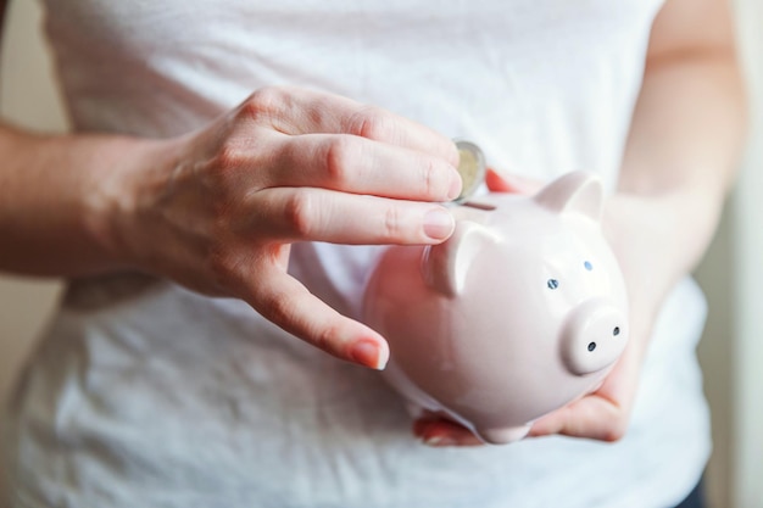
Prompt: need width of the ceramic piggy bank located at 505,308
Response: 105 millimeters

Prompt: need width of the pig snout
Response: 33 millimeters

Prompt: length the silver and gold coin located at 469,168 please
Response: 25 millimeters

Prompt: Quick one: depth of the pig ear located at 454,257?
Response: 474 millimeters

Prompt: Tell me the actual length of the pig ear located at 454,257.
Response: 32 millimeters

